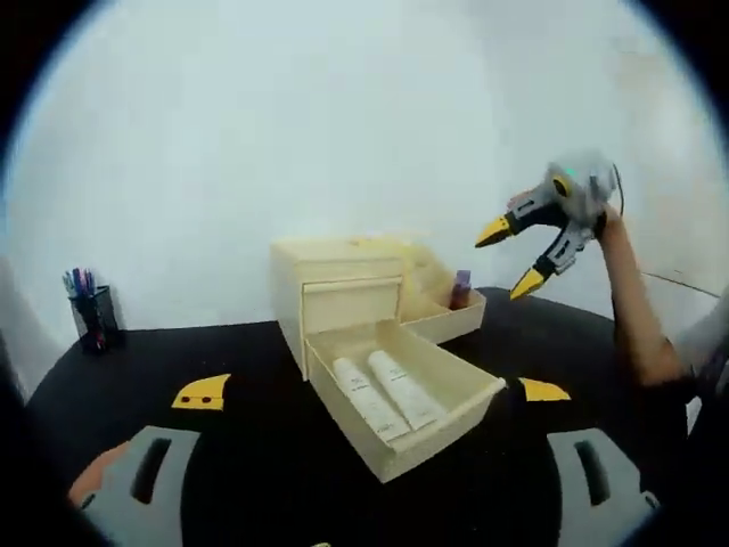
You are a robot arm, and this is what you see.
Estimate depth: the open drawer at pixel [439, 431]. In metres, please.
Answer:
around 0.133 m
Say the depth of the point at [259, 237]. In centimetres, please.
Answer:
around 39.9 cm
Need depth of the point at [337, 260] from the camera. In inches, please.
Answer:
around 10.1 in
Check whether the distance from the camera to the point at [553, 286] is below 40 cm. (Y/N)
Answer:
N
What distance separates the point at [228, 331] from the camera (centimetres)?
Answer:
around 36.6 cm
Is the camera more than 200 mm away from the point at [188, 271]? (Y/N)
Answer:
Y
